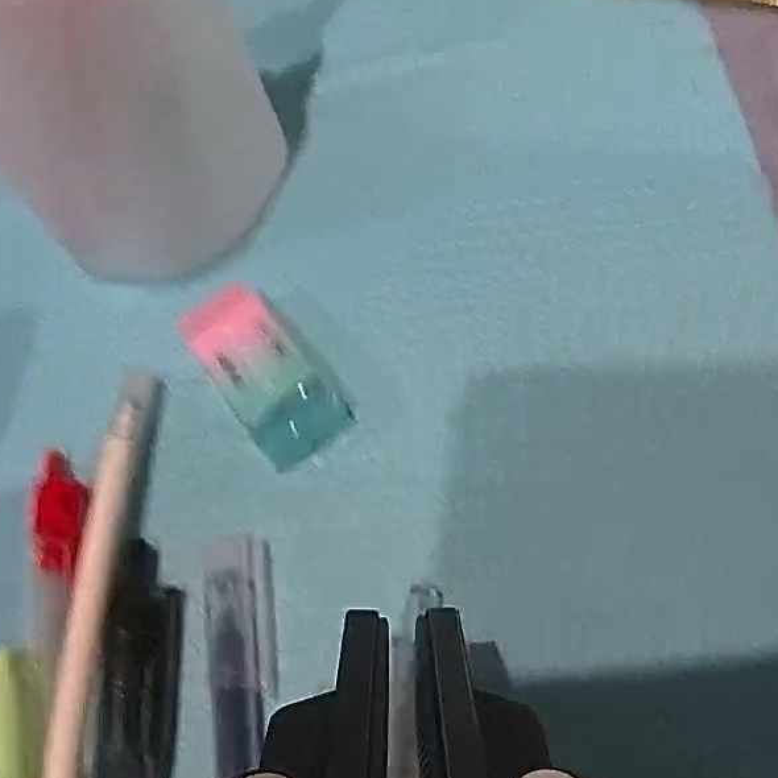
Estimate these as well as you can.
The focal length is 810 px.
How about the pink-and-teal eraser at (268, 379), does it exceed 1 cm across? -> yep
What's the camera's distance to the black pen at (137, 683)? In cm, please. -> about 15.1 cm
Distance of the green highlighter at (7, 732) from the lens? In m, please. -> about 0.147 m
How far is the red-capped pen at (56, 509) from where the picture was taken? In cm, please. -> about 17.4 cm
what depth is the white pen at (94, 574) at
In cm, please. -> about 15.9 cm
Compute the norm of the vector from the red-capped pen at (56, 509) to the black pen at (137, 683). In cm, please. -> about 4.8 cm
